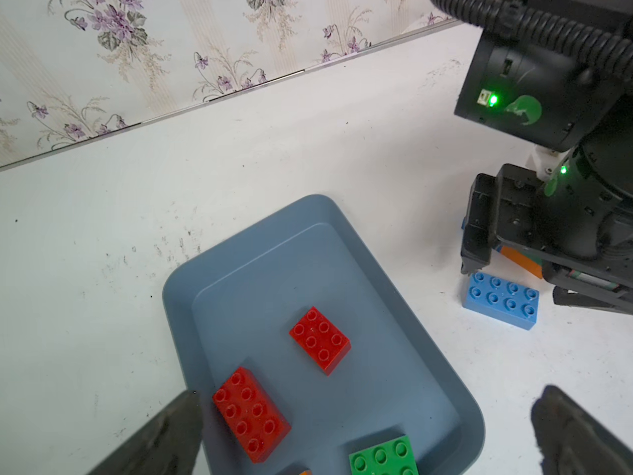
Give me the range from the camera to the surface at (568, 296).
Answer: 218mm
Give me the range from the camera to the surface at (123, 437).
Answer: 333mm
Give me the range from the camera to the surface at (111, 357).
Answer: 373mm
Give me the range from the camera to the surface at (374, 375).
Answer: 308mm
